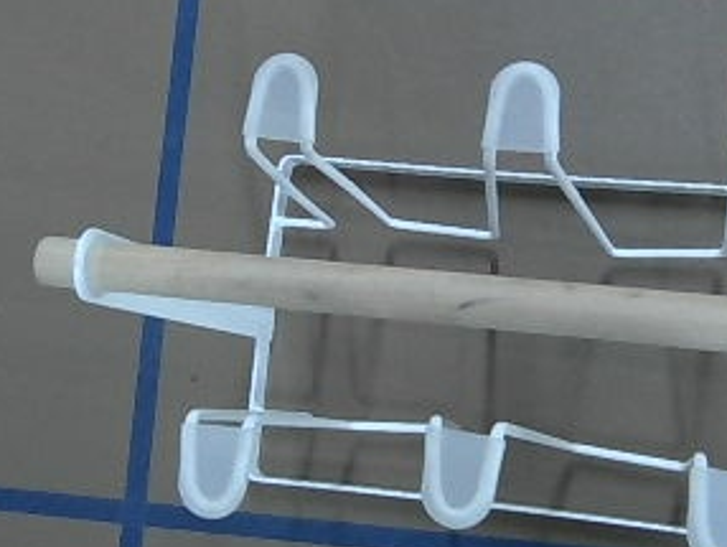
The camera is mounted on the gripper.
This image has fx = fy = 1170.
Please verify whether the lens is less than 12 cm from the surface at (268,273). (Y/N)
N
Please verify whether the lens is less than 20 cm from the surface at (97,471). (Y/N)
N
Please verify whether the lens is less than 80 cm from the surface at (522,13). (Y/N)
Y
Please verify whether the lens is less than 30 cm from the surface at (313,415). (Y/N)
N
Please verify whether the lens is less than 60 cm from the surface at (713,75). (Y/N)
Y
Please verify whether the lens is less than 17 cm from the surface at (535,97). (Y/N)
N
